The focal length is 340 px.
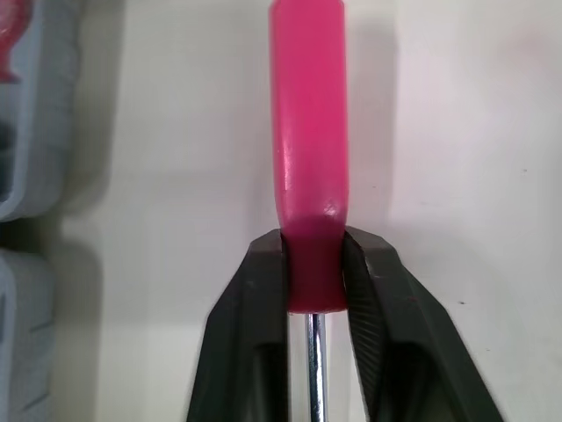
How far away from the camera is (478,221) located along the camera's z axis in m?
0.106

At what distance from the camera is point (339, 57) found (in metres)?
0.089

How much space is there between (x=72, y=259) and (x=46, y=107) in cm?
5.1

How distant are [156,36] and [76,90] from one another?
3.4cm

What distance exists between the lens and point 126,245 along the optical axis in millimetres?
114

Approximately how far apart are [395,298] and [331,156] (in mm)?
38

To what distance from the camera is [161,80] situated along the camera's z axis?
0.373 ft

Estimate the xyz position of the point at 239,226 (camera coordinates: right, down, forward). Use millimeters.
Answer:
(-13, 5, 109)

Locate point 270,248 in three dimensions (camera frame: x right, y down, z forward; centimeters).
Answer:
(-0.3, 0.9, 8.0)

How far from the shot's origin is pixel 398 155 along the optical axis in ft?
0.361

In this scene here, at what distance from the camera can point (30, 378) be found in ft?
0.353

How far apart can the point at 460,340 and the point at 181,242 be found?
0.083m

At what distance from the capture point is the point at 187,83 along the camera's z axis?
0.366 feet

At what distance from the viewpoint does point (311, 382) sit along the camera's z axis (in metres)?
0.098

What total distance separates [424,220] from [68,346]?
127 millimetres

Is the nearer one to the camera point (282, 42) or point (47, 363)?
point (282, 42)

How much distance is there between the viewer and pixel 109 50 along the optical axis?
11.7 centimetres

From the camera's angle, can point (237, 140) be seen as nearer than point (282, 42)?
No

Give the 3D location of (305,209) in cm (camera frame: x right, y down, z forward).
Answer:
(0.6, 0.0, 8.6)

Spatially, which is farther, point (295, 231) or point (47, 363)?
point (47, 363)

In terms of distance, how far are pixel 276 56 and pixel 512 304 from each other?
0.100m
